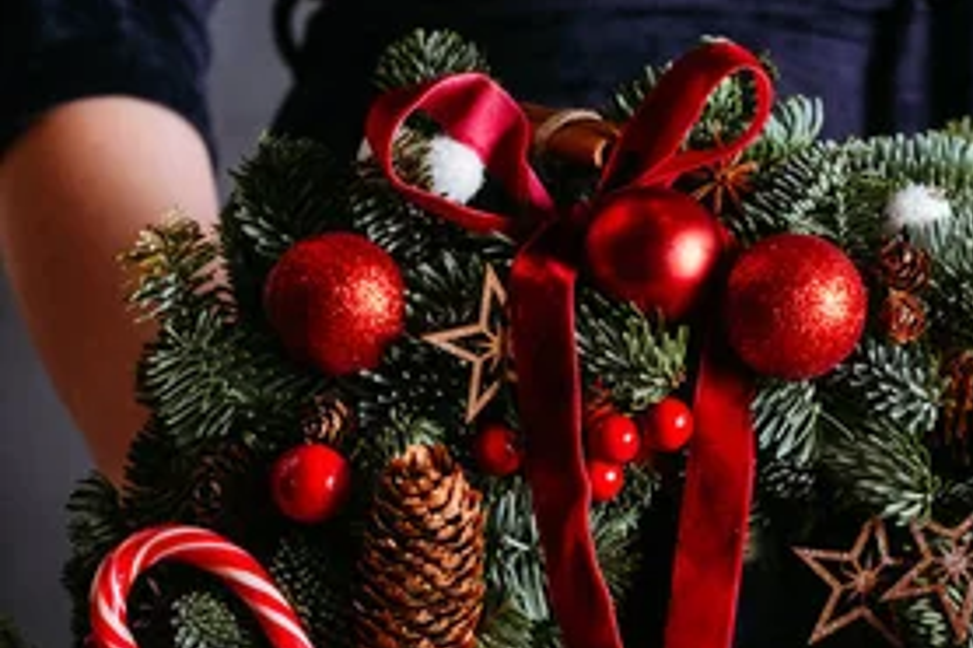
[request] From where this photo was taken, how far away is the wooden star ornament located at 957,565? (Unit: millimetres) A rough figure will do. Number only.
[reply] 1005
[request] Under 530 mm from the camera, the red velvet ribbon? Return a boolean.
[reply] False
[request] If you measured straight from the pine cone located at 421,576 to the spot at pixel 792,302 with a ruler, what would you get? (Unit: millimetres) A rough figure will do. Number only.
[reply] 127
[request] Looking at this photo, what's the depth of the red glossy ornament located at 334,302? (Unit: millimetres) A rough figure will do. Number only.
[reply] 998
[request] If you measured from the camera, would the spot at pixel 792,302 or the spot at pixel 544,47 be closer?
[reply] spot at pixel 792,302
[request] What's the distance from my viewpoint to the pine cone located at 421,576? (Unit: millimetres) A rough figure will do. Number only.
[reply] 985
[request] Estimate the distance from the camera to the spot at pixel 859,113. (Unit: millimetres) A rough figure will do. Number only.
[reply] 1209
